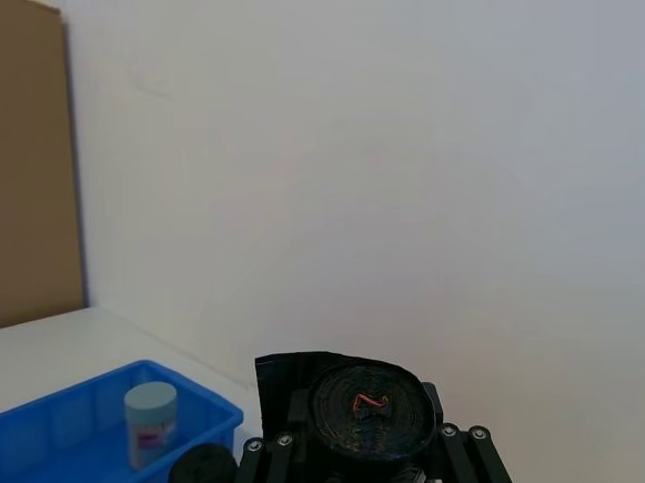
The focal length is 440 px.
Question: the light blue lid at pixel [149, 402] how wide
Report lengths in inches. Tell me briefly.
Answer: 1.9 inches, roughly.

